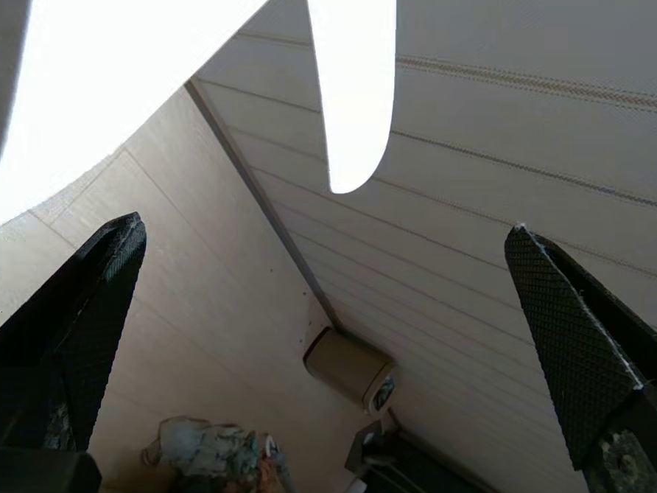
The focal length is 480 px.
how far is it pixel 244,93 to pixel 549,458
(in millimeters)

1307

Pixel 581,222 is how far from pixel 585,29, in millimeters?

251

Is the distance from the camera to pixel 515,389 smaller than the distance from the camera to pixel 549,458?

yes

